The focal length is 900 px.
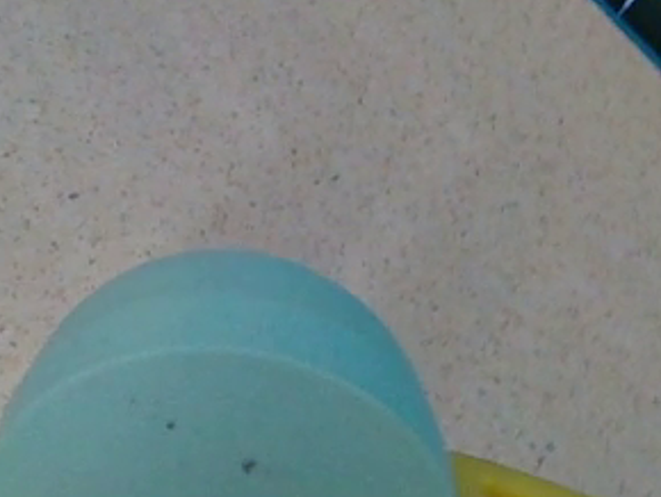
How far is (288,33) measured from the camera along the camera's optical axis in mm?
540

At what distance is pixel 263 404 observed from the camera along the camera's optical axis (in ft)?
0.225

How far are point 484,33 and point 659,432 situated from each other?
27.0cm

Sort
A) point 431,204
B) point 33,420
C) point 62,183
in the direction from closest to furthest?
1. point 33,420
2. point 62,183
3. point 431,204

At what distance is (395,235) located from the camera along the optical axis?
1.579 ft

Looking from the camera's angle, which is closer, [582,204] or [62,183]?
[62,183]

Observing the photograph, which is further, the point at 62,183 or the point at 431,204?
the point at 431,204

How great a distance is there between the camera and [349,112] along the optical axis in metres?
0.519

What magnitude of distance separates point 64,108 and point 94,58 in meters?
0.042

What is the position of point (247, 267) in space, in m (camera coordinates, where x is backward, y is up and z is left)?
(-0.079, -0.002, 0.008)

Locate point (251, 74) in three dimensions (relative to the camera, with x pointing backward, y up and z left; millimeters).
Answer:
(-514, 102, 46)

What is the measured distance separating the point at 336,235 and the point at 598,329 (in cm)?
14.4

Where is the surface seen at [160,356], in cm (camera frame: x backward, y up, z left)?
(-6.7, -0.8, 1.3)

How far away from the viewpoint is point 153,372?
67mm

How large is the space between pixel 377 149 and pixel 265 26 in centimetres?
10.7

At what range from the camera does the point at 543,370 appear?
18.28 inches

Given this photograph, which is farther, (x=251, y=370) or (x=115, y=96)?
(x=115, y=96)

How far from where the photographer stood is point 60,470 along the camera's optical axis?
0.223 feet

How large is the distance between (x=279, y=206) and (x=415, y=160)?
0.301ft

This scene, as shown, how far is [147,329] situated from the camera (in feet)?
0.229

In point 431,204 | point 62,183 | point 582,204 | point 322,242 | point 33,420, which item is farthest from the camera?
point 582,204

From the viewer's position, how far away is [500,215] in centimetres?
51.0

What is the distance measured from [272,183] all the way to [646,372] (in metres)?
0.212
